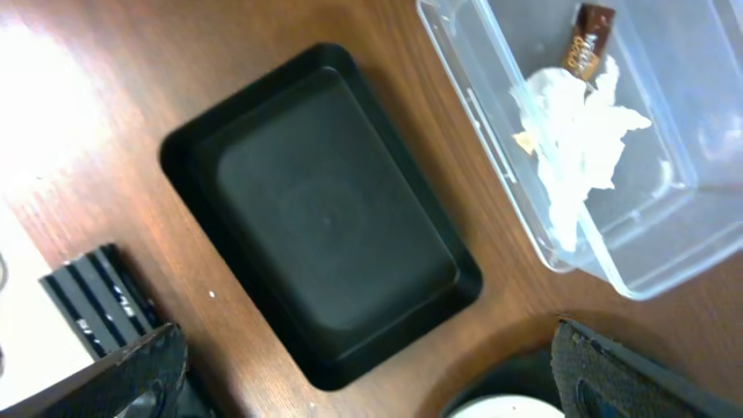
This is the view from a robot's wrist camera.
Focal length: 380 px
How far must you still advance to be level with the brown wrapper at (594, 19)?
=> 13.1 in
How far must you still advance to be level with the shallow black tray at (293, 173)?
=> 10.5 in
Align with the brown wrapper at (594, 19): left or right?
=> Right
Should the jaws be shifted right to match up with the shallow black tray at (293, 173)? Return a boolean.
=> False
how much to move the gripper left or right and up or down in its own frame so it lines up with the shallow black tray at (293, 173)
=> 3.0 in left, then 2.1 in down
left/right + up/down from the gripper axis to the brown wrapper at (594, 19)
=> 8.4 in right, then 3.1 in up
